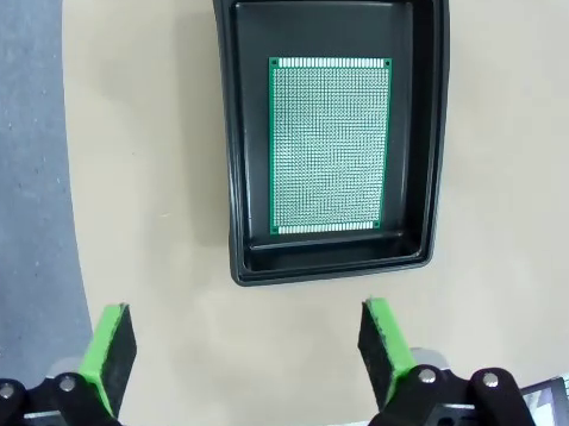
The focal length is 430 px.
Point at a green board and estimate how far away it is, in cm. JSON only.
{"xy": [330, 146], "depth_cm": 27.5}
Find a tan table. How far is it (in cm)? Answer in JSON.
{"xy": [532, 126], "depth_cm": 28.0}
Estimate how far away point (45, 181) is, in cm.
117.7
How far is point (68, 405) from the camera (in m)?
0.091
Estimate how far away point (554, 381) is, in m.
0.591
